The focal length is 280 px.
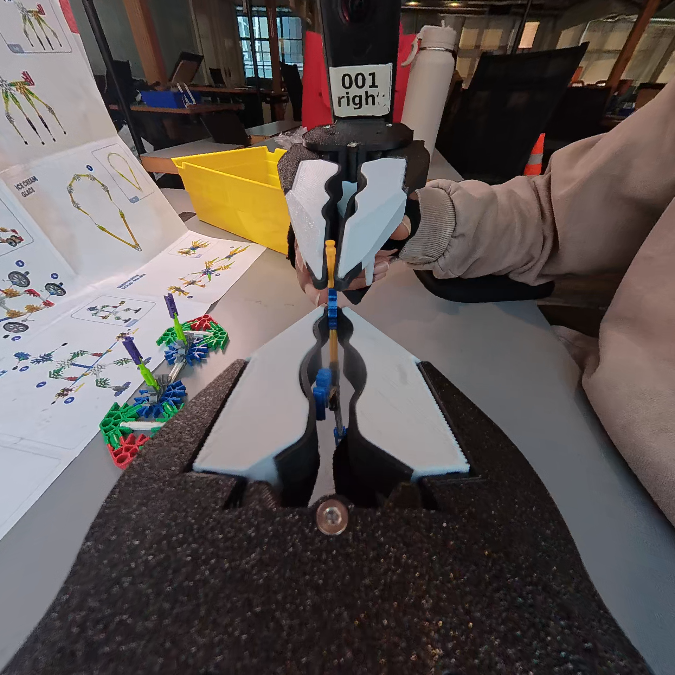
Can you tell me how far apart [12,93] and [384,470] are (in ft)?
1.595

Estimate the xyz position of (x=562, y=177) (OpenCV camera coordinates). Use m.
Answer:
(0.250, -0.178, 0.315)

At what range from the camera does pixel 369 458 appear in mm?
71

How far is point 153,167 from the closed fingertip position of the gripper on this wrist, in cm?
78.7

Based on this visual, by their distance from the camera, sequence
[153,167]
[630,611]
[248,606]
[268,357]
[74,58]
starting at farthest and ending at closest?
[153,167] > [74,58] > [630,611] > [268,357] > [248,606]

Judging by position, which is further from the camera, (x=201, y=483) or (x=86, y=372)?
(x=86, y=372)

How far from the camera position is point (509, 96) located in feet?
3.387

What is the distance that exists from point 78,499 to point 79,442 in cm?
4.5

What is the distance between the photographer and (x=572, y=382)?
10.65 inches

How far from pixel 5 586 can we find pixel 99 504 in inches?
1.82

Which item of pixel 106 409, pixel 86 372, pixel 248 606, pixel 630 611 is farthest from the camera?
pixel 86 372

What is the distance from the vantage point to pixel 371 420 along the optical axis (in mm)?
75

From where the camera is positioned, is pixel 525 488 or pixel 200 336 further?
pixel 200 336

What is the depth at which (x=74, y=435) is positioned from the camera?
0.696 feet

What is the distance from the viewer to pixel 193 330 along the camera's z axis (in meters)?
0.296

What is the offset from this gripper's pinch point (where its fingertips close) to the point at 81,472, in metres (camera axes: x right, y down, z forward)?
(-0.175, 0.106, 0.041)

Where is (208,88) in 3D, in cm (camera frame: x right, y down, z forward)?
(-142.6, -275.3, 313.4)

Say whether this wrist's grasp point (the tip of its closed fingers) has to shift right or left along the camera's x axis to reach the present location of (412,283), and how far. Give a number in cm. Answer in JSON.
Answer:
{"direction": "right", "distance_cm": 10.6}

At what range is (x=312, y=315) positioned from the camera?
0.409 feet

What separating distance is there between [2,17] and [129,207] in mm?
180

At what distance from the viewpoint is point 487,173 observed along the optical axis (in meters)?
1.079

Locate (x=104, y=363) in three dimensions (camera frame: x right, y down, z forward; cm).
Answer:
(-22.0, 2.4, 26.7)

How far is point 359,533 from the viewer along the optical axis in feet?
0.164

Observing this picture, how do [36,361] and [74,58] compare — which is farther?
[74,58]

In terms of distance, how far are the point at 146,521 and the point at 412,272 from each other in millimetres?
419

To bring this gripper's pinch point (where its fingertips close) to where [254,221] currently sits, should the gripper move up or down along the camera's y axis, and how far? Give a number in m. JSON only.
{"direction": "up", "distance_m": 0.167}

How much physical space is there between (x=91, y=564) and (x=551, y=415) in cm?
29.8
